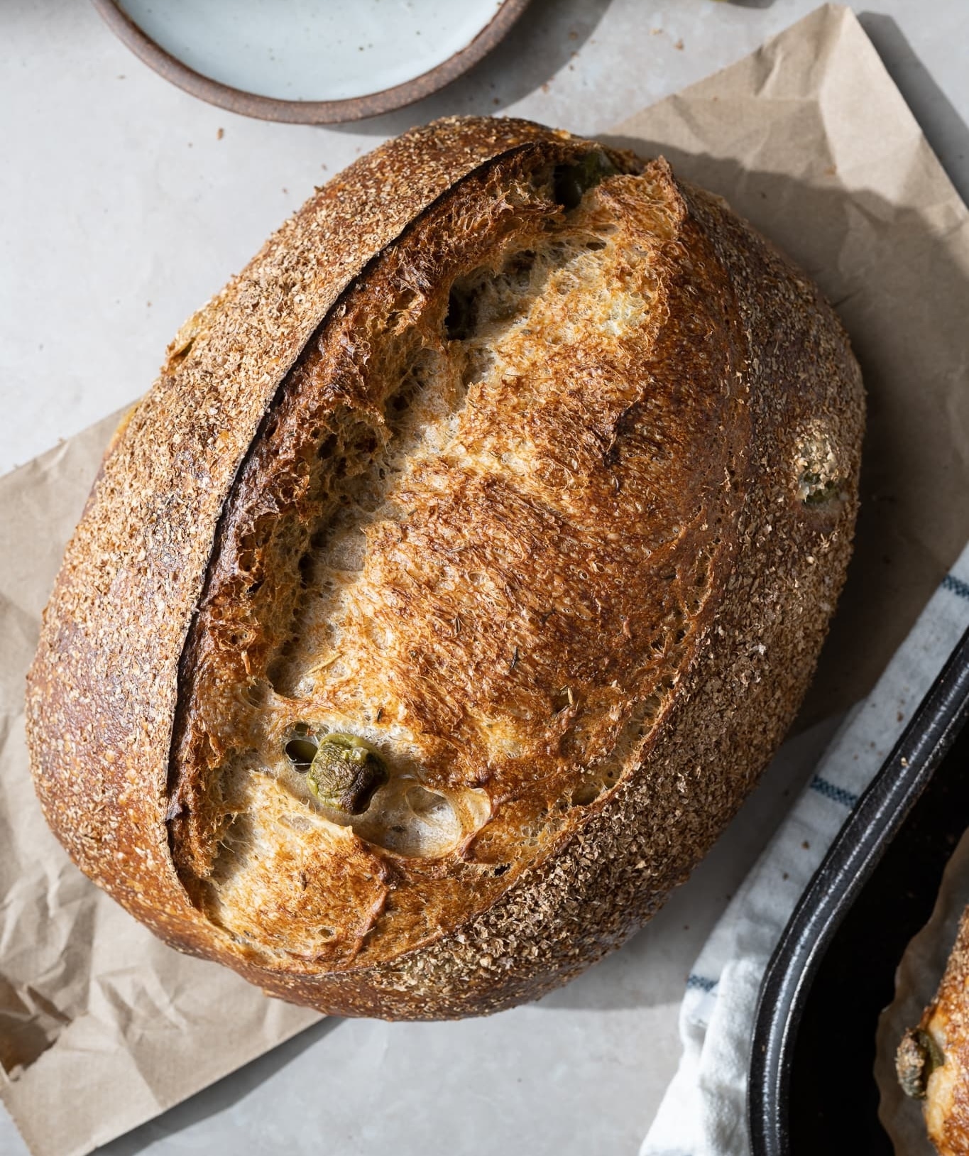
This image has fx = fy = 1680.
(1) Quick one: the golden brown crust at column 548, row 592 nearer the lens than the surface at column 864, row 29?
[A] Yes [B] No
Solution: [A] Yes
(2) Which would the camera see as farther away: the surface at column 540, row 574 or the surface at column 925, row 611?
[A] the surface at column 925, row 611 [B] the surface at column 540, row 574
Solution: [A] the surface at column 925, row 611
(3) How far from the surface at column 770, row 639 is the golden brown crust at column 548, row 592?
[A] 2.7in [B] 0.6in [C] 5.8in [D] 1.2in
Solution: [A] 2.7in
